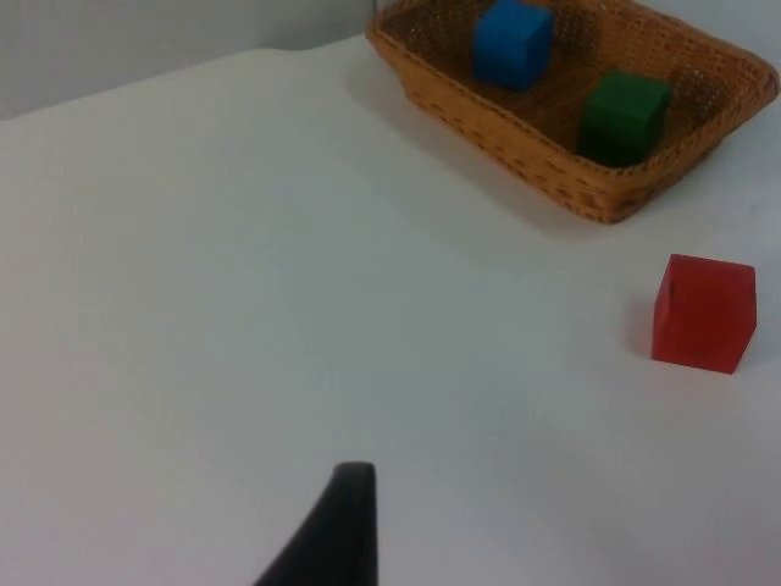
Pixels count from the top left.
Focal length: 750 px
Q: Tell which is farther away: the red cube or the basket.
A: basket
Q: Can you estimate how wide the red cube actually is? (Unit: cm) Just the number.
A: 6.2
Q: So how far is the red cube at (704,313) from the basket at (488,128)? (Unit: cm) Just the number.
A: 21.7
